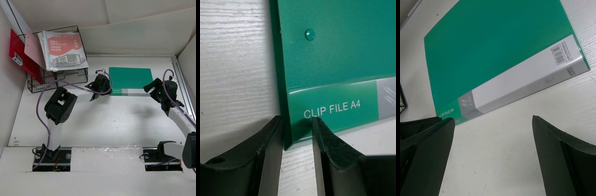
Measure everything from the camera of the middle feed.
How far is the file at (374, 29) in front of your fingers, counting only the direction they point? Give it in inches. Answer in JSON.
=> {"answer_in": 2.9}
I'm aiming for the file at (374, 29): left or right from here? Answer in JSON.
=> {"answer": "right"}
